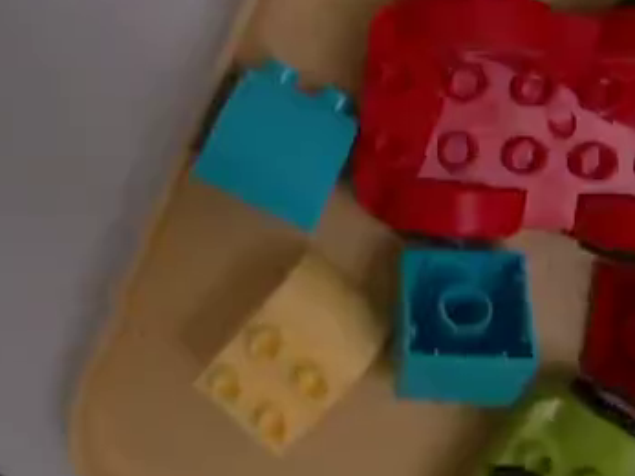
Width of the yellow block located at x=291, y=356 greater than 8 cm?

No.

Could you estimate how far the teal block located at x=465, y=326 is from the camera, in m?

About 0.181 m.

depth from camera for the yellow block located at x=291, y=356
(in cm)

About 19.4 cm.

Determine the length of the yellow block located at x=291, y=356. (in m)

About 0.049 m.

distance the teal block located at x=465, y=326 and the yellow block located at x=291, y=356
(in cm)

About 4.6 cm.

